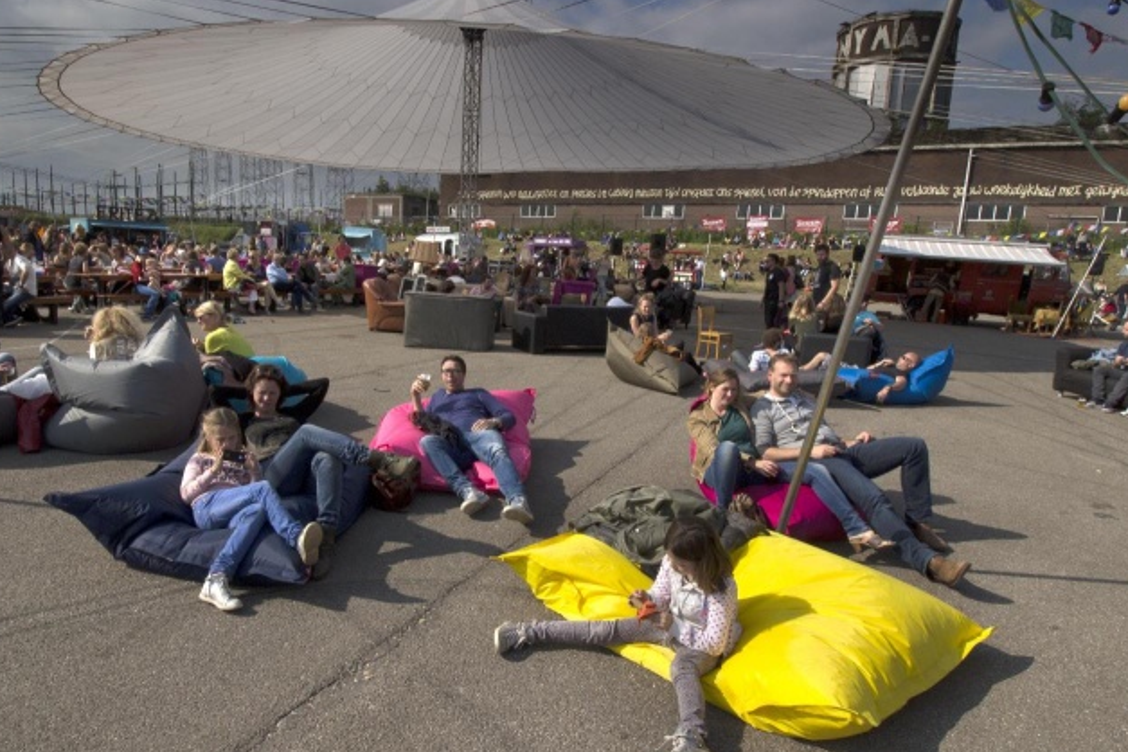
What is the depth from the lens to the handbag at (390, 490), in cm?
483.2
